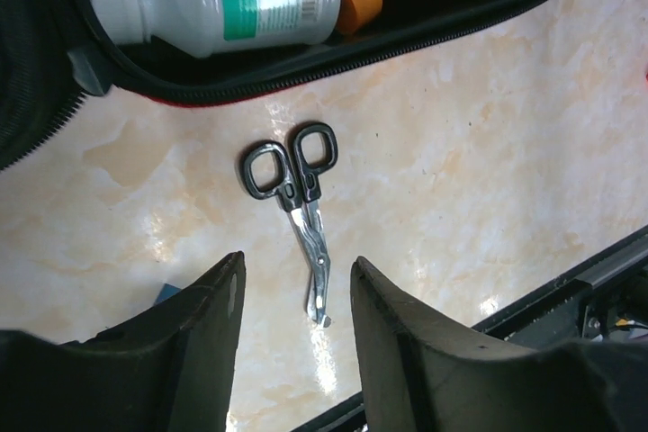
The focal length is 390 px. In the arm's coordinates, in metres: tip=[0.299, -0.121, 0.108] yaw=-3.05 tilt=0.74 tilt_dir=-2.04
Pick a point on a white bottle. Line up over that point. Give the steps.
White bottle: pixel (207, 27)
Going straight down, the gripper lands at: (226, 211)
Offset right in the image: about -0.019 m
Offset up in the image: about 0.089 m
Image right, in the arm's axes = (cos(yaw), sin(yaw)) = (cos(-3.05), sin(-3.05)) = (-0.996, -0.091)
Image up, in the arm's axes = (-sin(yaw), cos(yaw)) = (0.091, -0.996)
Move = offset right * image right + offset up * image up = -0.019 * (-0.996, -0.091) + 0.089 * (0.091, -0.996) = (0.027, -0.087) m
New position = tip + move = (0.299, -0.121) + (0.027, -0.087) = (0.326, -0.208) m
Distance to move = sqrt(0.027^2 + (-0.087)^2) = 0.091 m
Already lined up (within 0.02 m)? 0.091 >= 0.02, so no
